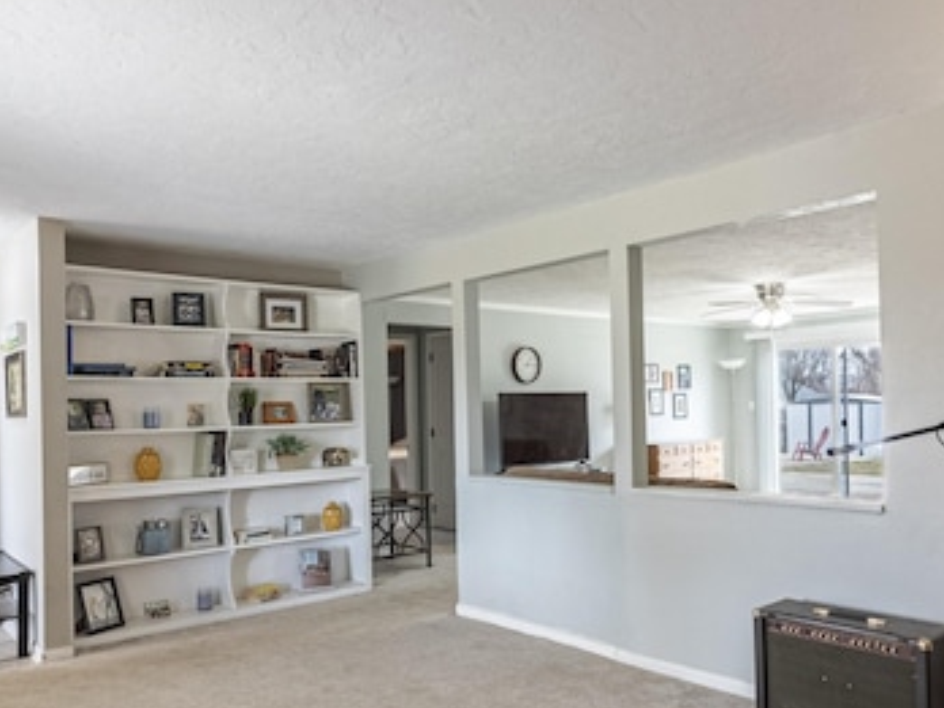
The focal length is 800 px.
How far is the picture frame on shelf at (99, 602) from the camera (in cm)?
467.6
